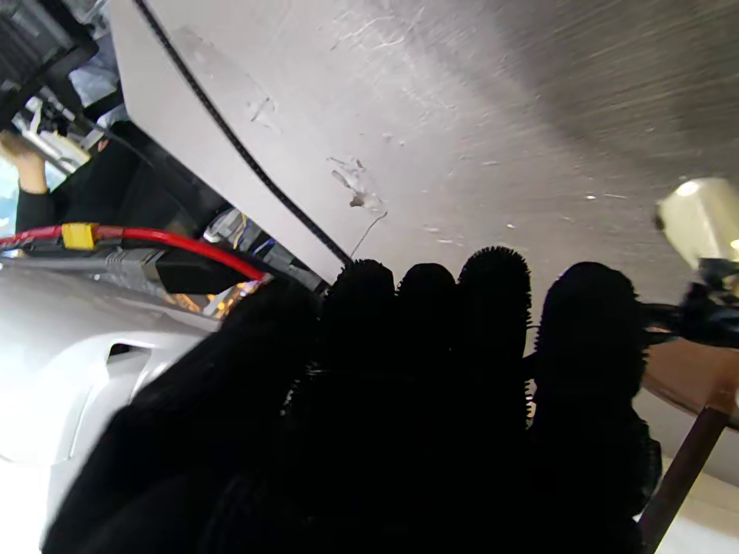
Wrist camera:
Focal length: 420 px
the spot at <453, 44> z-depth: 186 mm
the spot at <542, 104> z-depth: 182 mm
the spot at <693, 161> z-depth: 162 mm
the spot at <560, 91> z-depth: 171 mm
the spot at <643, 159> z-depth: 175 mm
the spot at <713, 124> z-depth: 146 mm
